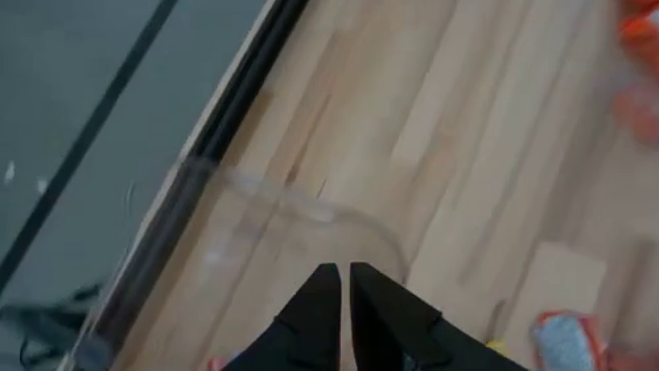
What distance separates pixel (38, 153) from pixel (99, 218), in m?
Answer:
0.41 meters
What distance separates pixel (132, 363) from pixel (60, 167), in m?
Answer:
1.42 meters
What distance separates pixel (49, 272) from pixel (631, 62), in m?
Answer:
1.55 meters
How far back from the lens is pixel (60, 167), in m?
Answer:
1.46 meters
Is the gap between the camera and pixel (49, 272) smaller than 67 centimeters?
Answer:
No
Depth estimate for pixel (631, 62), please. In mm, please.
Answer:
337 millimeters
